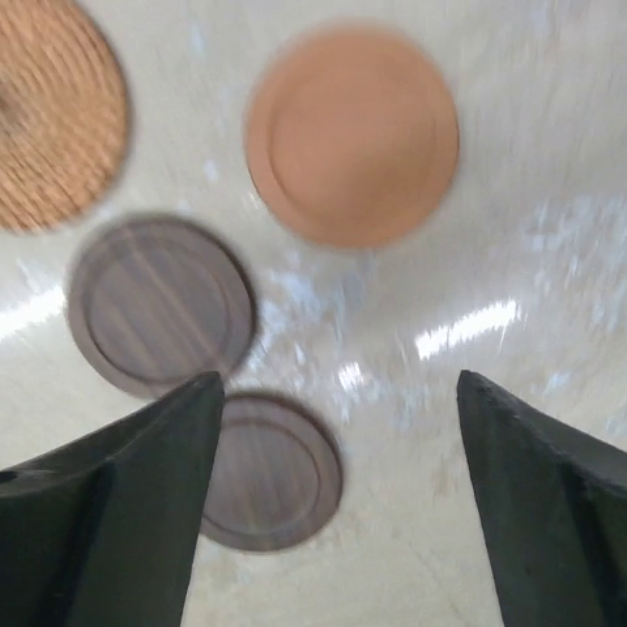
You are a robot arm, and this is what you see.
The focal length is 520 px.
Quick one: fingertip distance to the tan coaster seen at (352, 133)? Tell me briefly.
Distance is 0.121 m.
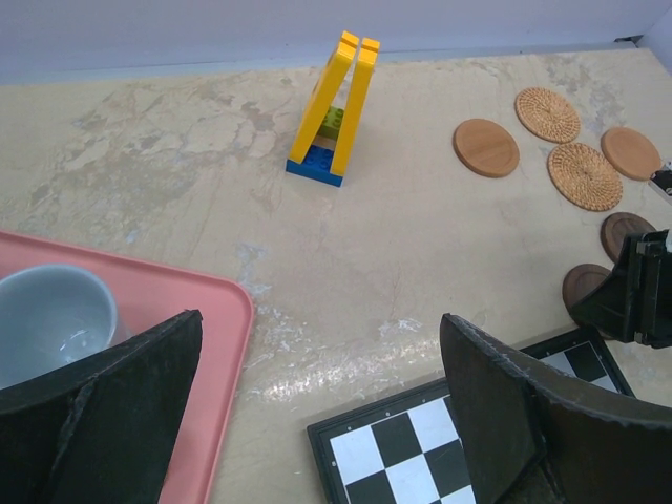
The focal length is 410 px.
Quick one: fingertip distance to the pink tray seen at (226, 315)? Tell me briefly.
Distance is 0.250 m.
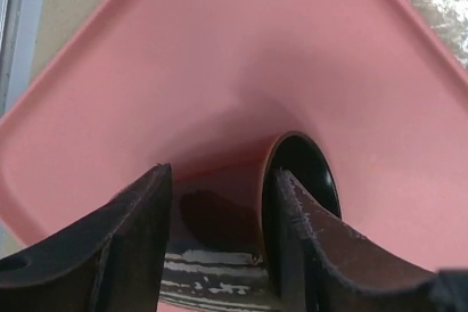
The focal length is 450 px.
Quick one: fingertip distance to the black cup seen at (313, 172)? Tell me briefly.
Distance is 0.051 m.
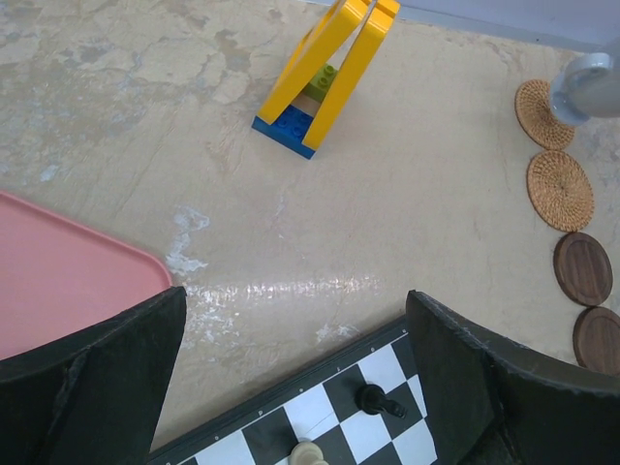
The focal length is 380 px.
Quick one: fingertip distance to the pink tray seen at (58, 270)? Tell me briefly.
Distance is 0.228 m.
